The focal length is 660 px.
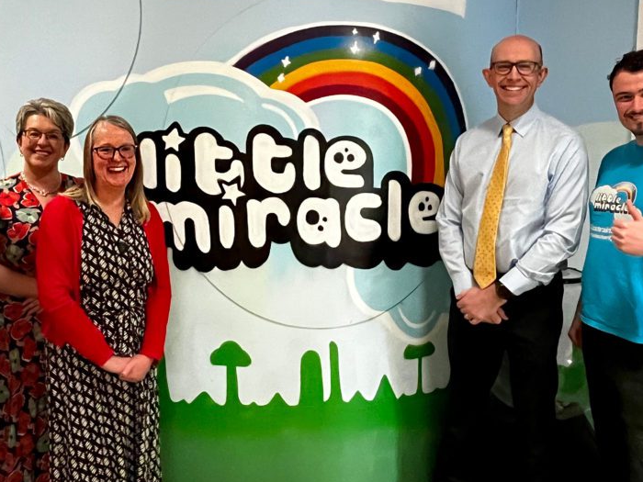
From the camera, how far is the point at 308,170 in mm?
2332

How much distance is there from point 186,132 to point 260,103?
10.9 inches

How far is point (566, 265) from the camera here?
2186mm

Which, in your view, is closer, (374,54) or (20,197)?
(20,197)

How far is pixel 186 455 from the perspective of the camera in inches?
96.5

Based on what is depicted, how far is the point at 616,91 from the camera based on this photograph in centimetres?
188

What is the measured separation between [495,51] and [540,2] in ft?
3.17

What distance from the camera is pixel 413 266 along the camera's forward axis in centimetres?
254

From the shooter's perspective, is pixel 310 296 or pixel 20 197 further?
pixel 310 296

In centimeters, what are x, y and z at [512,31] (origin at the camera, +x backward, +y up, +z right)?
(-282, 89, 80)

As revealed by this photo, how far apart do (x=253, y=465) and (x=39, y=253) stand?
114 cm

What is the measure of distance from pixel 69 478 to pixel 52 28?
1.53 m

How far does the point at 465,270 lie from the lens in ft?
7.37

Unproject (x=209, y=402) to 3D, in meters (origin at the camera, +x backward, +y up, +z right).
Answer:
(-2.42, -0.58, -0.41)

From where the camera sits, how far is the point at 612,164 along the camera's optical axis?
201cm

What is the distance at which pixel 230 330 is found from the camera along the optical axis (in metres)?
2.38

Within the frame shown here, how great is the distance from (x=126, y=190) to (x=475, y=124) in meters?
1.38

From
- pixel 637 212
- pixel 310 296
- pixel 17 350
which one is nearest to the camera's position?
pixel 637 212

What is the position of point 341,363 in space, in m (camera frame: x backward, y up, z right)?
(-2.48, -0.45, 0.07)

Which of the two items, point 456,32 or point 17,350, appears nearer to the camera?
point 17,350

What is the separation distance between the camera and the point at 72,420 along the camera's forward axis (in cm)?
193

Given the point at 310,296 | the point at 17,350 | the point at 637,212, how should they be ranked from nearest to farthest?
the point at 637,212
the point at 17,350
the point at 310,296

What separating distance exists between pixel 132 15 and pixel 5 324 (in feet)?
3.68
